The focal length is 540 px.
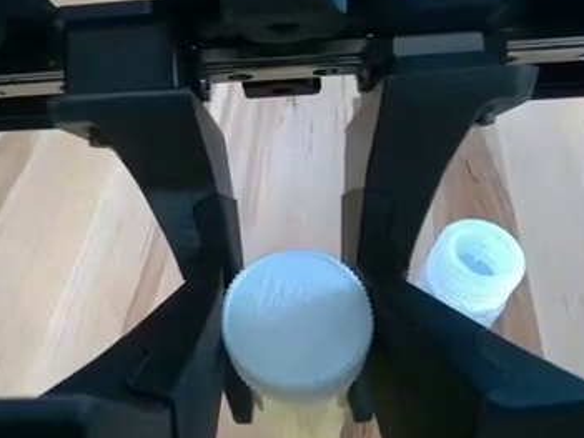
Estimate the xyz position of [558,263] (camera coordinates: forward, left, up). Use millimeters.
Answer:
(282, -132, -22)

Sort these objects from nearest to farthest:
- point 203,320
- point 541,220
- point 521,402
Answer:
point 521,402, point 203,320, point 541,220

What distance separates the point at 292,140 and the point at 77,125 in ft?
0.752

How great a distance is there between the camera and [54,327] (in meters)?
0.234

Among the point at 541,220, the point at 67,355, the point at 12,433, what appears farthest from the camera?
the point at 541,220

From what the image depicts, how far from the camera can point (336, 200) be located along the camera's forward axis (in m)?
0.294

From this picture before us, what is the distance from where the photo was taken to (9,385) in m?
0.217

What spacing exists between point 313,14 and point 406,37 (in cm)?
2.7

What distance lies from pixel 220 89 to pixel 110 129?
0.255 metres

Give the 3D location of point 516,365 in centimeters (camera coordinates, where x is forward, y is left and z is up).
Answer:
(6.8, -2.7, -1.8)

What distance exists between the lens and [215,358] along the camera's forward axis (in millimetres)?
87

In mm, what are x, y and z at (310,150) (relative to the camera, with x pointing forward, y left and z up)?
(315, -10, 40)

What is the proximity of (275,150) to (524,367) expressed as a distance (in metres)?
0.255

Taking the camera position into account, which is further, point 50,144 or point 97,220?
point 50,144

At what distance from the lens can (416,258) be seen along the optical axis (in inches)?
10.87

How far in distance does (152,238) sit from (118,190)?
0.126ft

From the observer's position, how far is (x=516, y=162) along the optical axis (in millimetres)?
324

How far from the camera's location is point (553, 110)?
356 millimetres

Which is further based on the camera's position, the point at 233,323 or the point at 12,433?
the point at 233,323

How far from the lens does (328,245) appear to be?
27.6 cm

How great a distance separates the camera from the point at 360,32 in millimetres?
108
